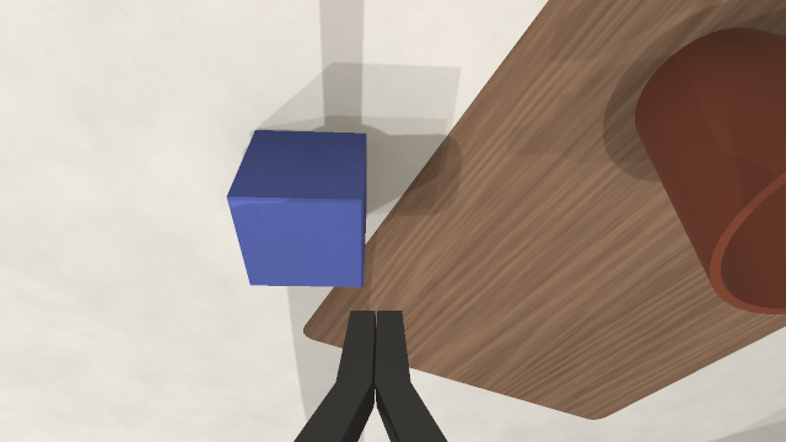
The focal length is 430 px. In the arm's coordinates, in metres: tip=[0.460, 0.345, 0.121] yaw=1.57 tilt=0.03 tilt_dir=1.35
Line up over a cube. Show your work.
Cube: at (302, 208)
Going straight down, the gripper lands at: (378, 162)
Gap right in the image: about -0.026 m
Gap up in the image: about 0.013 m (measured in the arm's xy plane; from this camera angle, the point appears below the landing spot)
Image right, in the arm's axes = (cos(yaw), sin(yaw)) = (cos(1.57), sin(1.57)) = (0.001, 1.000)
Image up, in the arm's axes = (-sin(yaw), cos(yaw)) = (-1.000, 0.001)
Move = gap right * image right + gap up * image up = -0.026 * (0.001, 1.000) + 0.013 * (-1.000, 0.001) = (-0.013, -0.026) m
New position = tip + move = (0.460, 0.345) + (-0.013, -0.026) = (0.447, 0.319) m
Distance to move = sqrt((-0.013)^2 + (-0.026)^2) = 0.029 m
Lined up before the move (within 0.02 m)? 0.029 >= 0.02, so no
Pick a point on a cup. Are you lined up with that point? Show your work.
Cup: at (725, 158)
Going straight down, the gripper lands at: (378, 162)
Gap right in the image: about 0.099 m
Gap up in the image: about 0.040 m
Image right, in the arm's axes = (cos(yaw), sin(yaw)) = (cos(1.57), sin(1.57)) = (0.001, 1.000)
Image up, in the arm's axes = (-sin(yaw), cos(yaw)) = (-1.000, 0.001)
Move = gap right * image right + gap up * image up = 0.099 * (0.001, 1.000) + 0.040 * (-1.000, 0.001) = (-0.040, 0.099) m
New position = tip + move = (0.460, 0.345) + (-0.040, 0.099) = (0.420, 0.444) m
Distance to move = sqrt((-0.040)^2 + 0.099^2) = 0.107 m
Lined up (within 0.02 m)? 0.107 >= 0.02, so no
